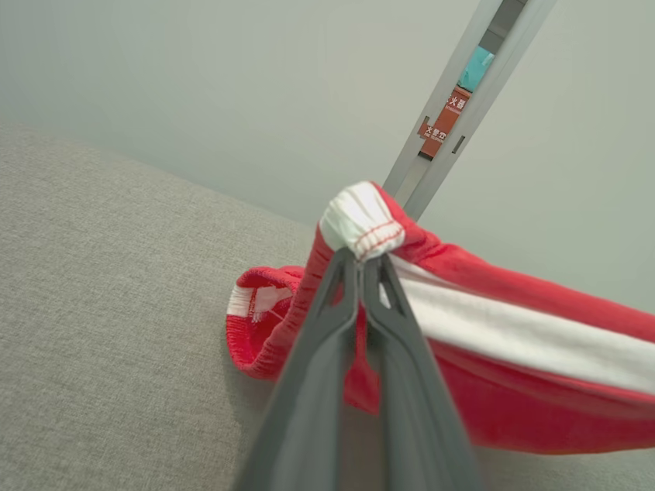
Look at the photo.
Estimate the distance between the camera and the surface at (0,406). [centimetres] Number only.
17.5
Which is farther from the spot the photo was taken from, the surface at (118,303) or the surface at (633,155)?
surface at (633,155)
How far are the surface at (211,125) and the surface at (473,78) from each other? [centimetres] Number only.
45.2
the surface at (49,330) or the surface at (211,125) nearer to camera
surface at (49,330)
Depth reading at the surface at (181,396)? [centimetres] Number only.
21.1
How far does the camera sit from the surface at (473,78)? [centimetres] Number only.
61.0
